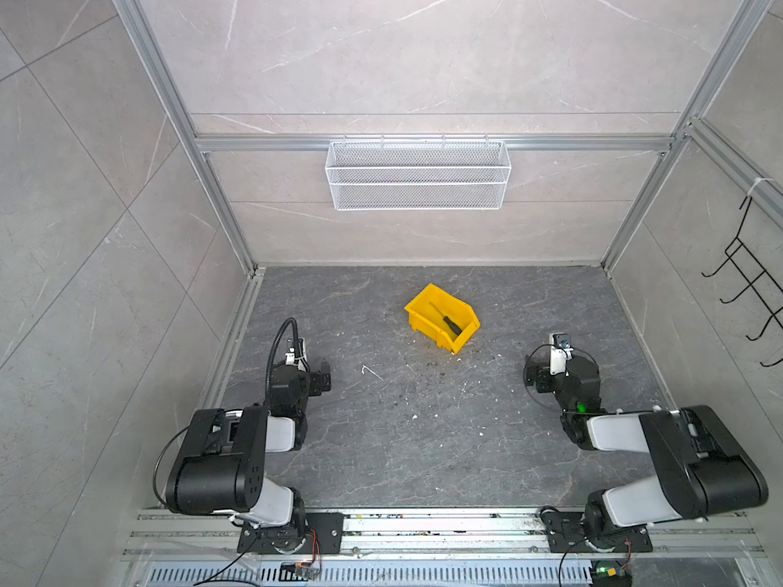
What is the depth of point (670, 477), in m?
0.47
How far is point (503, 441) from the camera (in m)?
0.87
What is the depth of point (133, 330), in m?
0.76
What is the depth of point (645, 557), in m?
0.72
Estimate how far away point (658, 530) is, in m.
0.77
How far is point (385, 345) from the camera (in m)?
1.04
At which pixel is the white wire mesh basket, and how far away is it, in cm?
(351, 166), 94.2 cm
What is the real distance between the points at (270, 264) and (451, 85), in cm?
79.3
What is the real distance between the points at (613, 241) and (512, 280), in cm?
34.9
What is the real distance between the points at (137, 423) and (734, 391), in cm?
121.2
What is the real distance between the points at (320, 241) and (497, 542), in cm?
92.6
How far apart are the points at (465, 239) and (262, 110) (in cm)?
66.2
